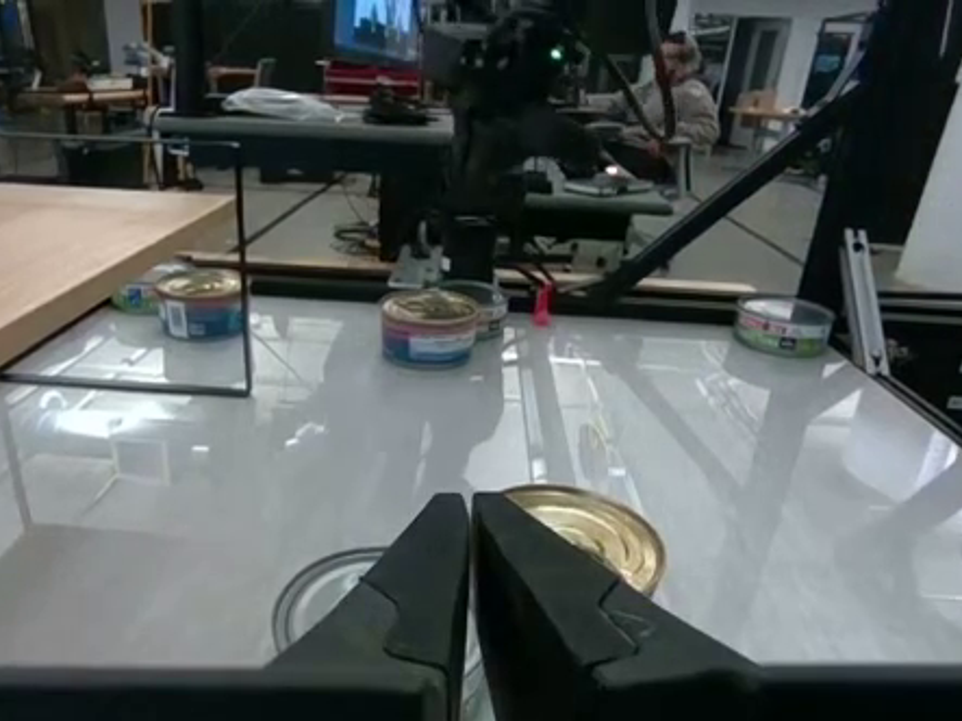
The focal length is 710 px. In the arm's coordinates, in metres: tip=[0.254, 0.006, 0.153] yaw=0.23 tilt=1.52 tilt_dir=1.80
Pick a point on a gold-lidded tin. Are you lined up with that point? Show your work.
Gold-lidded tin: at (596, 522)
Going straight down, the gripper lands: below the picture
Gap right in the picture ~ 0.077 m
Gap up in the picture ~ 0.166 m
Picture right, in the arm's axes = (cos(yaw), sin(yaw)) = (cos(0.23), sin(0.23)) = (0.974, 0.228)
Picture up, in the arm's axes = (-sin(yaw), cos(yaw)) = (-0.228, 0.974)
Move = gap right * picture right + gap up * picture up = 0.077 * (0.974, 0.228) + 0.166 * (-0.228, 0.974) = (0.037, 0.179) m
Target = tip + move = (0.254, 0.006) + (0.037, 0.179) = (0.291, 0.185) m
Length of the move = sqrt(0.037**2 + 0.179**2) = 0.183 m
Lined up (within 0.02 m)? 0.183 >= 0.02, so no
